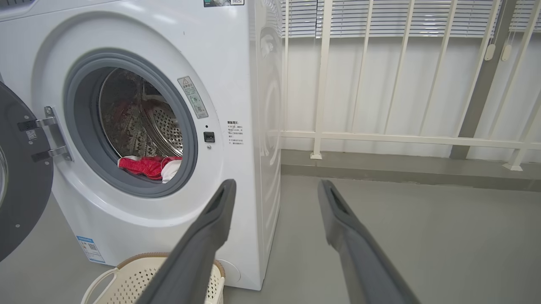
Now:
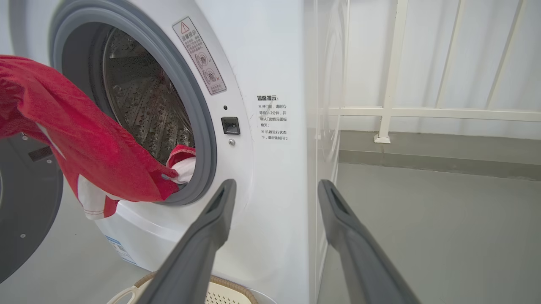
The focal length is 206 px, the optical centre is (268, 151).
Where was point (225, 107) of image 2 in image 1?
[206, 126]
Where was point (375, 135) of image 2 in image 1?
[311, 153]
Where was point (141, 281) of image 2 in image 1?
[124, 262]
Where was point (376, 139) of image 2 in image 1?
[311, 156]
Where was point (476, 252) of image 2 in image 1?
[375, 231]
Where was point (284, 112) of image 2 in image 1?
[241, 130]
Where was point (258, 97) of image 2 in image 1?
[227, 121]
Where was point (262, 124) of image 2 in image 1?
[229, 136]
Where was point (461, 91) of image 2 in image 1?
[369, 121]
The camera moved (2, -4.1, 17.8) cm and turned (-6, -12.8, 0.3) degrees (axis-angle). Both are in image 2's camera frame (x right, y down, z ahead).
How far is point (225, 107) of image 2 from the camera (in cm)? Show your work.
Match in image 1: (206, 126)
Lens distortion: small
Without the rotation = (206, 126) rotated by (6, 12.8, -0.3) degrees = (253, 105)
Shift in x = 253 - 225 = 28 px
Pixels from centre = 253 - 268 = -15 px
Depth = (focal length * move right - pixels from centre * move ahead) / shift = (206 * 2 - (-15) * 17.8) / 28 = (412 - (-267)) / 28 = 679 / 28 = 24.2 cm
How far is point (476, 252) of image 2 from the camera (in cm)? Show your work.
Match in image 1: (375, 231)
Lens distortion: too large to triangulate
Estimated depth: about 51.0 cm
